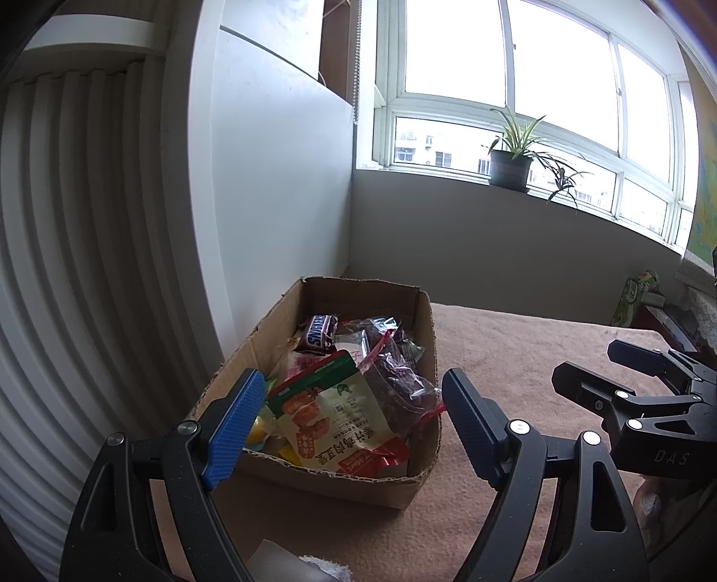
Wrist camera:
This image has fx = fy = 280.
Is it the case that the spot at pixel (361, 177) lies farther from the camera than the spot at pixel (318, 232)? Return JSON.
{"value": true}
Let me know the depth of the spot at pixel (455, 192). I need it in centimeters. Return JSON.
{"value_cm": 73.8}
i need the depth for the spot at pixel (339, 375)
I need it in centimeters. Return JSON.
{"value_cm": 20.2}
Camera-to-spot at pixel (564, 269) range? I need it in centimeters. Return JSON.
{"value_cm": 74.2}
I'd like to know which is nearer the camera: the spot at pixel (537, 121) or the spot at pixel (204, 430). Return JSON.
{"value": "spot at pixel (204, 430)"}
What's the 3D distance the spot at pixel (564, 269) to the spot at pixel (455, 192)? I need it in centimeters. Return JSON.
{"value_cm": 47.6}
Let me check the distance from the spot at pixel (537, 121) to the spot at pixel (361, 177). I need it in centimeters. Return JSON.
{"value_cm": 59.0}
